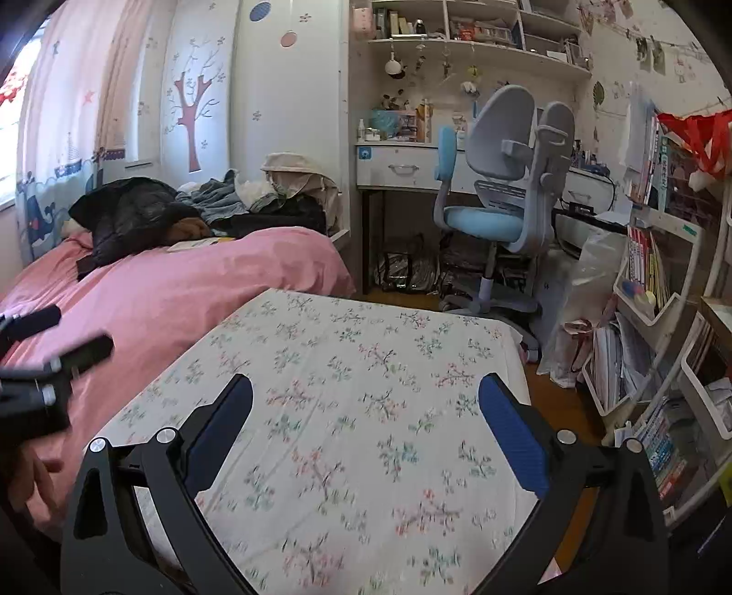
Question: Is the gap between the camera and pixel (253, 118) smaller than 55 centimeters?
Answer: Nope.

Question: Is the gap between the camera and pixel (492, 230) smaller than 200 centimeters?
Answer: Yep.

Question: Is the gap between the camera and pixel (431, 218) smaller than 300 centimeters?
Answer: Yep.

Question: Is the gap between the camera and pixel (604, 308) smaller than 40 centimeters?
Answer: Nope.

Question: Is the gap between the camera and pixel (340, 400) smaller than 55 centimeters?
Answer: Yep.

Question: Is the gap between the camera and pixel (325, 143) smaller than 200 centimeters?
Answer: Yep.

